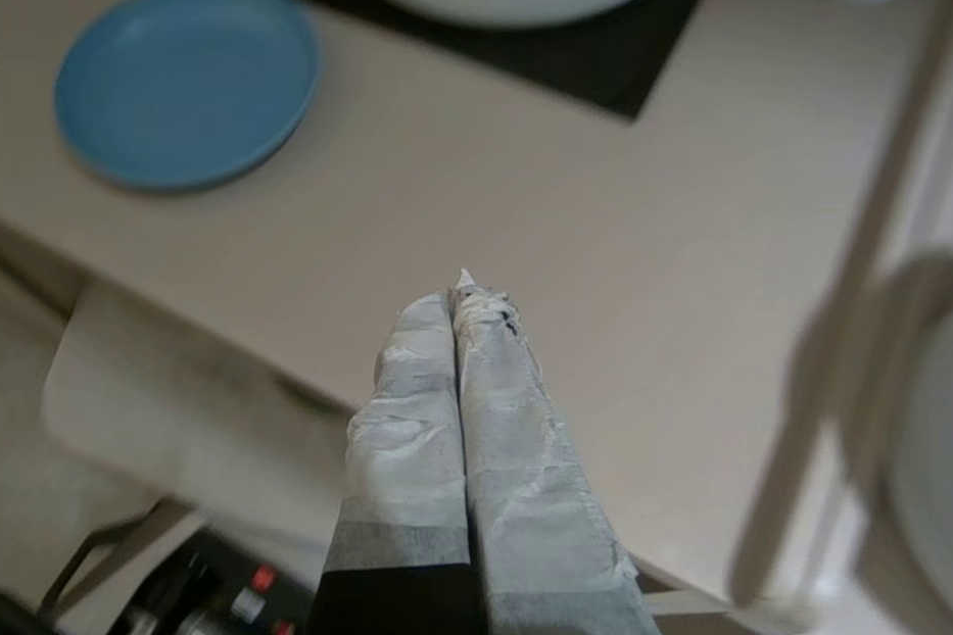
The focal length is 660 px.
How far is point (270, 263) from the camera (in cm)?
40.6
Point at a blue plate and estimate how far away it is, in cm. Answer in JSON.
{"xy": [188, 71], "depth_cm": 46.4}
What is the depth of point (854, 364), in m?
0.339
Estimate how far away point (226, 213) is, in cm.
42.0
